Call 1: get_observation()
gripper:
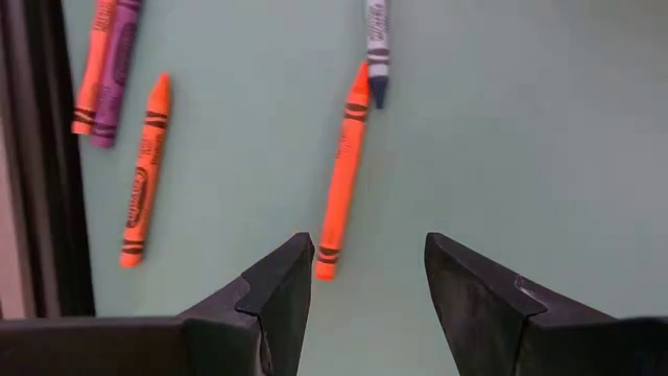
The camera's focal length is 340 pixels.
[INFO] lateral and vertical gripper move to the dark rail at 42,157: 14 centimetres to the left, 2 centimetres up.
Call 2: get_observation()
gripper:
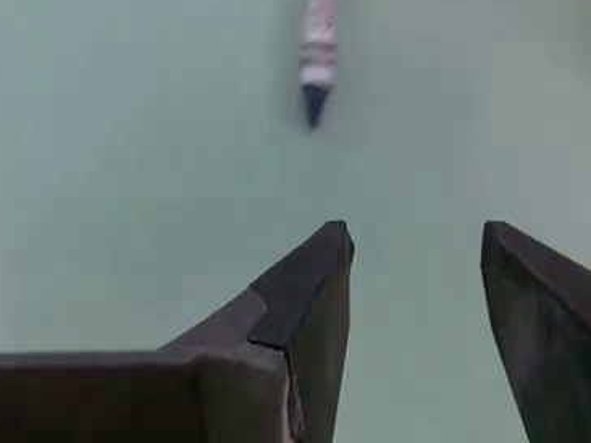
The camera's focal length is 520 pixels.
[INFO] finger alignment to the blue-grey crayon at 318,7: 2 centimetres to the left, 5 centimetres up.
